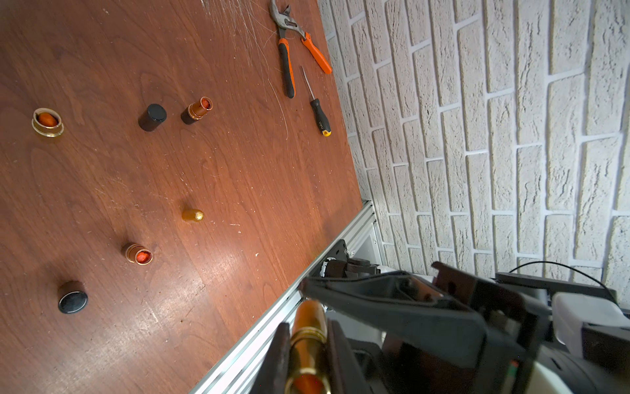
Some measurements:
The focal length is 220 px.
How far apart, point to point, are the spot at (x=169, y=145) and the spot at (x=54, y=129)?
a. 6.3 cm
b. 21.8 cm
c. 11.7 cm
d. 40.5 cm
c
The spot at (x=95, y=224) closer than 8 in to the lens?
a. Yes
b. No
b
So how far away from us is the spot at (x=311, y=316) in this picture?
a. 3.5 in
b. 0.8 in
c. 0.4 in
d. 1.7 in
a
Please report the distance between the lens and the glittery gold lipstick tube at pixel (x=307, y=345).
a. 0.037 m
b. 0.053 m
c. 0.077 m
c
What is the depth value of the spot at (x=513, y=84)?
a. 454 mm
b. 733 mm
a
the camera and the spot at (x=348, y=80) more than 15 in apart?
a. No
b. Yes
b
